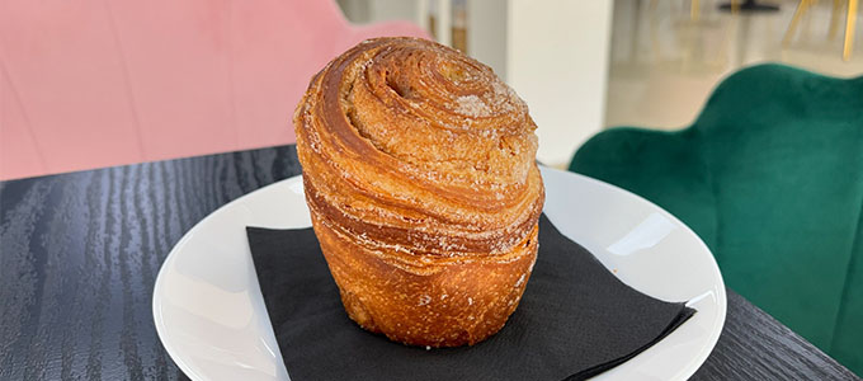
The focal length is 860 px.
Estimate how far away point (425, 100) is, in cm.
26.8
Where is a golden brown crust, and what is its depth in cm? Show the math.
Pixel: (421, 188)
Edge pixels: (381, 38), (462, 343)
Span in the image = sqrt((462 - 381)**2 + (343 - 38)**2) = 316 px
Real span ~ 10.0 cm
Depth = focal length * real span / span in the image = 860 * 10.0 / 316 = 27.2 cm
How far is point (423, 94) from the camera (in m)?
0.270
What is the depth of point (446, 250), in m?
0.268
